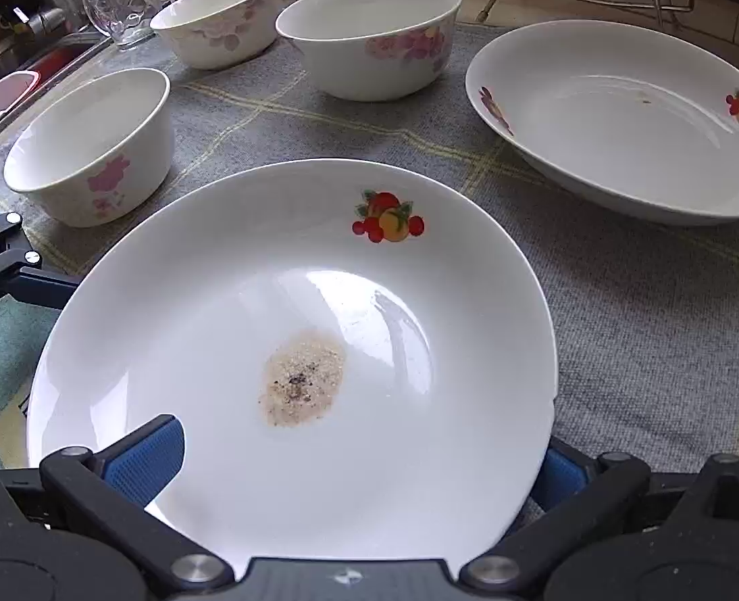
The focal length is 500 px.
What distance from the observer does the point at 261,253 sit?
0.20 metres

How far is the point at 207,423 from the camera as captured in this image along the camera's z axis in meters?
0.17

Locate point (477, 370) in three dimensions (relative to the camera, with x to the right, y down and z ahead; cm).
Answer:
(3.4, 2.2, 15.6)

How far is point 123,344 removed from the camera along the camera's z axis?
185 mm

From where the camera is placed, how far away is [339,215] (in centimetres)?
20.3

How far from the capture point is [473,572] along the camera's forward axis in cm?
5.5

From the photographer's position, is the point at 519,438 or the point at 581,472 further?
the point at 519,438

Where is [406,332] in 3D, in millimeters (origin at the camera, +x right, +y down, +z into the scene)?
(13, 11, 177)

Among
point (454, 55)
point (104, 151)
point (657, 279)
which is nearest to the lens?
point (657, 279)

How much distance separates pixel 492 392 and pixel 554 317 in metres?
0.05

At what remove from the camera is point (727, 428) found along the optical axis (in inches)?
5.59

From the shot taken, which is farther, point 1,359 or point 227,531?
point 1,359

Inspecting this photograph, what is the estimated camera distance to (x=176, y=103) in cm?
32.7

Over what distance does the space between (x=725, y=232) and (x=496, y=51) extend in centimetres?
15.5

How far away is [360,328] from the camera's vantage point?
0.18 metres

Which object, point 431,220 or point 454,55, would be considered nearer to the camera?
point 431,220

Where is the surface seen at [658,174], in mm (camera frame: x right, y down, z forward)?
(144, -62, 215)

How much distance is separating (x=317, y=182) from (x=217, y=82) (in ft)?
0.63

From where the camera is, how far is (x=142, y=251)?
0.642 feet

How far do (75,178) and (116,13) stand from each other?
0.35 m

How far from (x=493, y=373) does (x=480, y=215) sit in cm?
5.7

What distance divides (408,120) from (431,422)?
17.7 cm

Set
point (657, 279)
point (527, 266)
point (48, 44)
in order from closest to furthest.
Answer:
point (527, 266)
point (657, 279)
point (48, 44)
